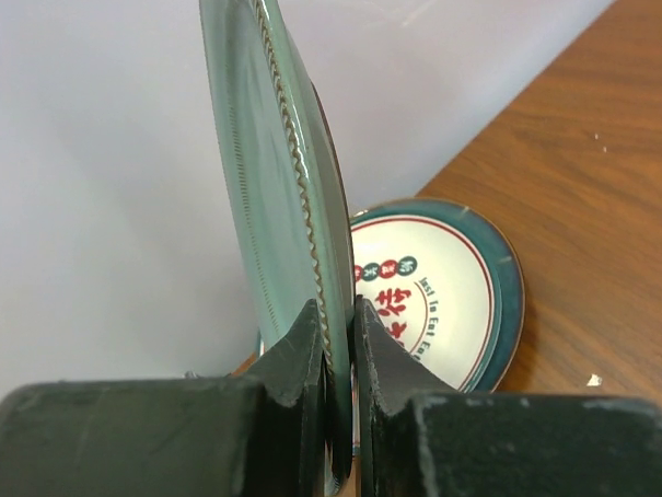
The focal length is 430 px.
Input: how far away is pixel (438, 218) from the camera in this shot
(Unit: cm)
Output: 34.7 centimetres from the camera.
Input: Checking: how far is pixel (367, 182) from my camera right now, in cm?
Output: Close to 42.7 centimetres.
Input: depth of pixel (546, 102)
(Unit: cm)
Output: 39.5 centimetres, roughly.
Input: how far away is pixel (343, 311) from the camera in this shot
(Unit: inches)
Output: That's 4.0 inches.
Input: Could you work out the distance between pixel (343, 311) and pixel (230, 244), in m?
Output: I'd say 0.305 metres.
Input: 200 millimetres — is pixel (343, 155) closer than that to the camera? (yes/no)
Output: No
